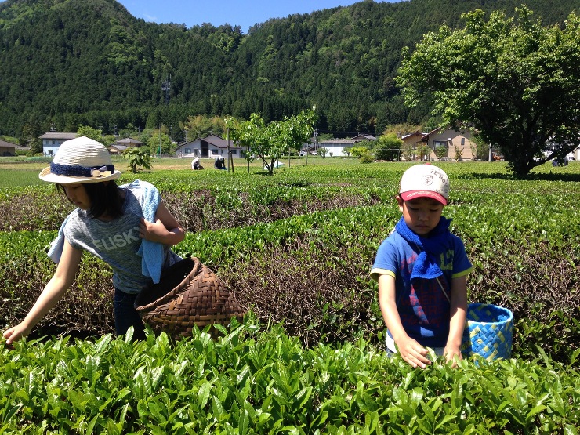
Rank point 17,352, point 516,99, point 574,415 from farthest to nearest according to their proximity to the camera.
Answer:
point 516,99 → point 17,352 → point 574,415

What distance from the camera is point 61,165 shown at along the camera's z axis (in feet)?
7.43

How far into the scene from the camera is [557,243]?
3.76 meters

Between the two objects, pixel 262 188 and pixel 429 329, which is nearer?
pixel 429 329

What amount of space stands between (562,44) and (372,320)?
19.9 metres

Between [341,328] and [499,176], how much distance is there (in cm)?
1956

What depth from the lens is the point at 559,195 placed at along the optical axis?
8.35 metres

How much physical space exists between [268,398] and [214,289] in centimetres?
88

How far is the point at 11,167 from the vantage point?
3956 cm

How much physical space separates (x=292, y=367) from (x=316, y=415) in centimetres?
24

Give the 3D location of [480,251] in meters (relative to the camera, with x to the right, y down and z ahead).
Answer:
(1.50, 0.27, 3.83)

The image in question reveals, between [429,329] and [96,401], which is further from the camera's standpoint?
[429,329]

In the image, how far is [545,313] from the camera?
332 centimetres

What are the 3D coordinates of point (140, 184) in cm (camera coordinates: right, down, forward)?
(-76, -17, 247)

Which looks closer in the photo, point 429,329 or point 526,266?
point 429,329

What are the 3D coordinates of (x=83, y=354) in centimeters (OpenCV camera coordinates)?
(-86, 57, 203)

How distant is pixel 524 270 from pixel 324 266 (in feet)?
4.70

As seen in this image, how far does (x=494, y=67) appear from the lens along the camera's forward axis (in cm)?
1912

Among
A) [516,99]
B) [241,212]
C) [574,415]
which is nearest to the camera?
[574,415]

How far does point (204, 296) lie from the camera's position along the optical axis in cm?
228

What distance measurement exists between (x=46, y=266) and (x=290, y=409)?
3.17 m

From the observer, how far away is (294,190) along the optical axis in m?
8.52

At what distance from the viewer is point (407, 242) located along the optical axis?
2209 mm
